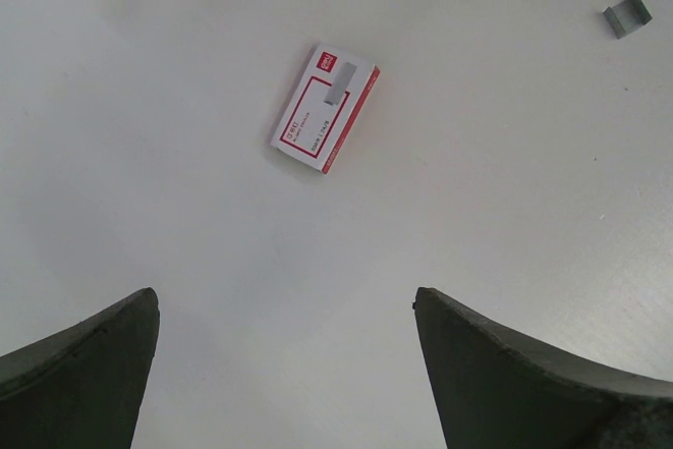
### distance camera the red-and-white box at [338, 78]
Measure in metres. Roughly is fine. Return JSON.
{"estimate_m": 0.26}

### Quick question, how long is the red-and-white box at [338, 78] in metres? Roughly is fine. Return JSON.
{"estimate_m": 0.07}

